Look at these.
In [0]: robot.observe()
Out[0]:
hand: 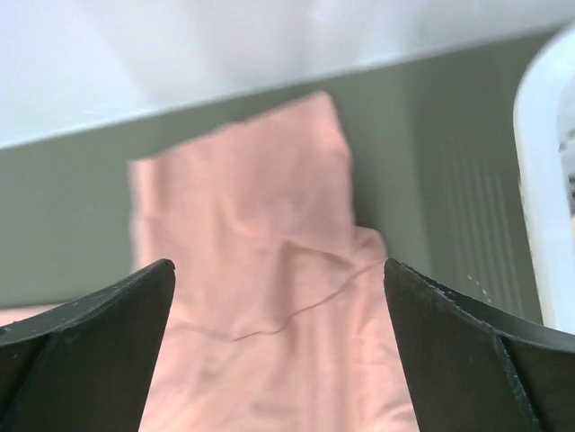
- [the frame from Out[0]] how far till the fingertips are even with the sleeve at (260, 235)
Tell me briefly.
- About 0.077m, forward only.
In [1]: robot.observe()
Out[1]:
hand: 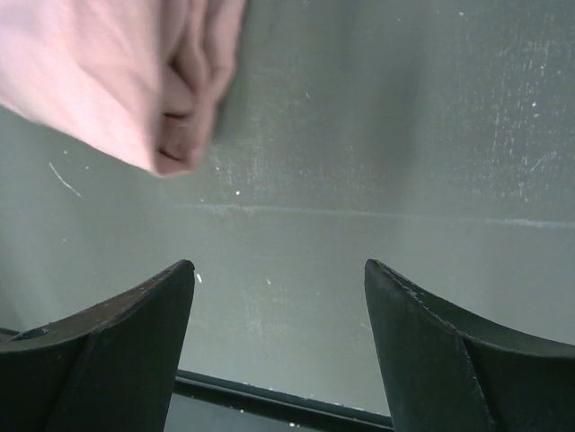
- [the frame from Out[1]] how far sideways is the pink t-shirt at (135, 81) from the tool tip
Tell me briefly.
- That's 0.069m to the left.
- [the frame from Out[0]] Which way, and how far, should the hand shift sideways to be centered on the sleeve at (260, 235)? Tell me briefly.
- Maybe 0.015m to the left.
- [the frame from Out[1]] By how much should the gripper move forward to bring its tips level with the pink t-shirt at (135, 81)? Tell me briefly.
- It's 0.078m.
